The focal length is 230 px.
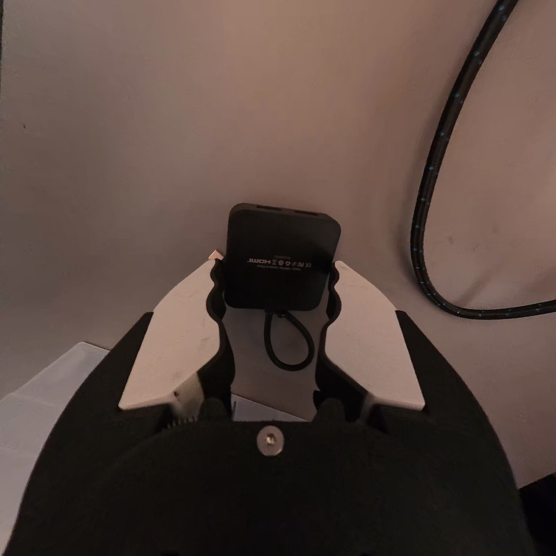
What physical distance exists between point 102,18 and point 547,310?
277 mm

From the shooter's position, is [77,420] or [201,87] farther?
[201,87]

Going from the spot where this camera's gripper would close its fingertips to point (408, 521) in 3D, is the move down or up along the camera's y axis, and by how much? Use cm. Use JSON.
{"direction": "down", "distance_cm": 4.9}

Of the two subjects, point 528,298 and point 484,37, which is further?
point 528,298

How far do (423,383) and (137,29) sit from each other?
0.177m

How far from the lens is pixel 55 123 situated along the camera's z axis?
0.118 metres

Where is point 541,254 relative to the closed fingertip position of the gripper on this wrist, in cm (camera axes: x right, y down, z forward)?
(17.1, -0.7, 0.7)

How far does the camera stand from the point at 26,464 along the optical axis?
0.371 feet

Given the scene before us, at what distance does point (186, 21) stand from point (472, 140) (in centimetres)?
14.9

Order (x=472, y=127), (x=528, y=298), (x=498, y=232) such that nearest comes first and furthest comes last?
1. (x=472, y=127)
2. (x=498, y=232)
3. (x=528, y=298)

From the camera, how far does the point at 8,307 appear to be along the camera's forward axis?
168 mm

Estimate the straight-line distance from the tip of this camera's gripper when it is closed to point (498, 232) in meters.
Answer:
0.139

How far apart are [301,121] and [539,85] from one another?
115mm

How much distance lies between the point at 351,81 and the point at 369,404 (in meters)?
0.137

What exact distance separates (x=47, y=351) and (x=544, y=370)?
0.412m

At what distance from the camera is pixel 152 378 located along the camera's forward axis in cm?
6.5

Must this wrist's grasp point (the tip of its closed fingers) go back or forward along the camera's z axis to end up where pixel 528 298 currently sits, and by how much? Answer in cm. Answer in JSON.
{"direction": "forward", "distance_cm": 2.2}

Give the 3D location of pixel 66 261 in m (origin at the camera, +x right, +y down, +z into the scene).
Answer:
(-0.138, -0.011, 0.153)

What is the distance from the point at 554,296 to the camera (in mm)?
165

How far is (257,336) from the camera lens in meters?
0.182

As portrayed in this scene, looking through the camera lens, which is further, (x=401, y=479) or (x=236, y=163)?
(x=236, y=163)

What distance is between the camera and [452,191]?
5.27 inches

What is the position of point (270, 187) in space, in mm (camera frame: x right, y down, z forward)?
(-4, -52, 133)

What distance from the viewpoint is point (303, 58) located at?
108 millimetres

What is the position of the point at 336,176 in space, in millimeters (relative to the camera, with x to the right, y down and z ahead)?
(32, -57, 130)

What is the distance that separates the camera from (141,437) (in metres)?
0.053

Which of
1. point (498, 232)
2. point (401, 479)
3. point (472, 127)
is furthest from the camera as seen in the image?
point (498, 232)
